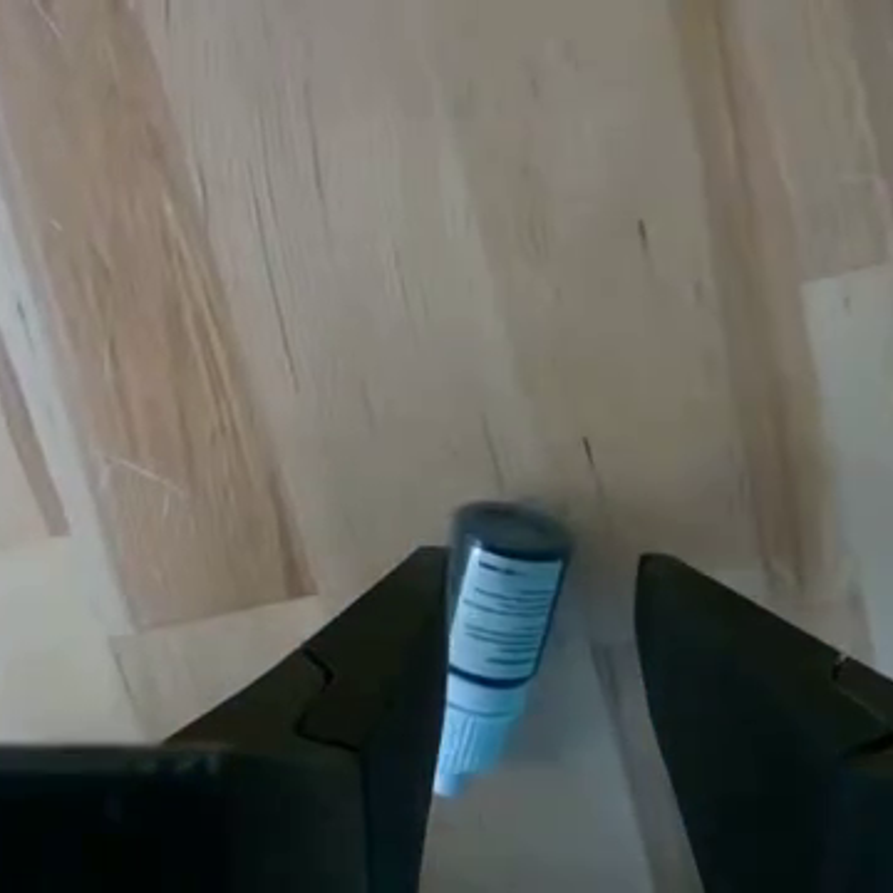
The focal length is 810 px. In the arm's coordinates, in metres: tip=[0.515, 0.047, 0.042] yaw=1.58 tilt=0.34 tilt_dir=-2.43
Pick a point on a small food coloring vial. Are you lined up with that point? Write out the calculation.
Small food coloring vial: pixel (499, 631)
Going straight down, the gripper lands at: (568, 571)
Gap right in the image ~ -0.009 m
Gap up in the image ~ -0.009 m
Image right, in the arm's axes = (cos(yaw), sin(yaw)) = (cos(1.58), sin(1.58)) = (-0.009, 1.000)
Image up, in the arm's axes = (-sin(yaw), cos(yaw)) = (-1.000, -0.009)
Move = gap right * image right + gap up * image up = -0.009 * (-0.009, 1.000) + (-0.009) * (-1.000, -0.009) = (0.009, -0.009) m
Target = tip + move = (0.515, 0.047) + (0.009, -0.009) = (0.524, 0.038) m
Distance to move = sqrt(0.009**2 + (-0.009)**2) = 0.013 m
Lined up (within 0.02 m)? 0.013 < 0.02, so yes
